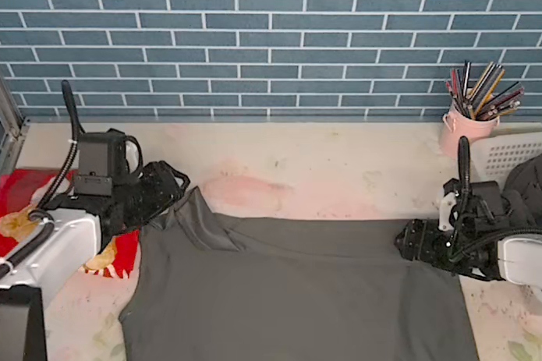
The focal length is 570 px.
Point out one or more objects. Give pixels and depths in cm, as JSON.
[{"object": "grey t shirt", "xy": [224, 319], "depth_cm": 94.6}]
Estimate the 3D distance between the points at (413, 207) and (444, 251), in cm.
22.7
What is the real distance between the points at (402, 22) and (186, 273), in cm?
61.0
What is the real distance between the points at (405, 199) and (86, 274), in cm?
60.3
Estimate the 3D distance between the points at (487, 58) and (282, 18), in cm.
42.2
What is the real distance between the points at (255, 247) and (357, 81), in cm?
41.6
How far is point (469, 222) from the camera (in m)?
0.82
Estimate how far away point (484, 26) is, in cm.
109.2
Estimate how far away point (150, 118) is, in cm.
127.7
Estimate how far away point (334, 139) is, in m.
1.22
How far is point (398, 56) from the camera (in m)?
1.14
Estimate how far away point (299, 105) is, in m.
1.25
